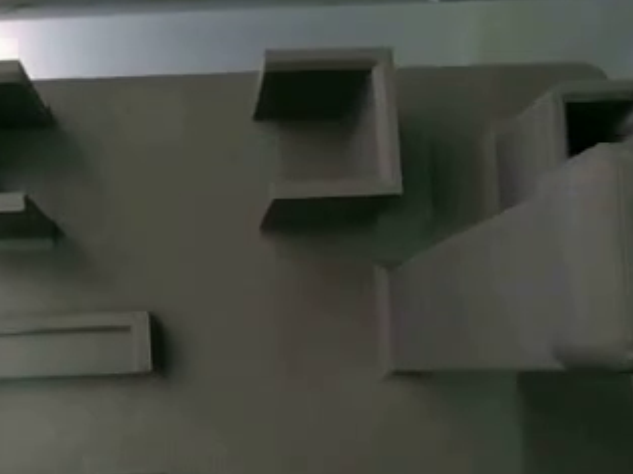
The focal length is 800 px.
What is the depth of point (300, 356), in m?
0.232
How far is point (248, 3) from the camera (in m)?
0.241
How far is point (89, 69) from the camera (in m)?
0.239
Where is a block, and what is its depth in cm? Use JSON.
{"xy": [65, 346], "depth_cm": 22.2}
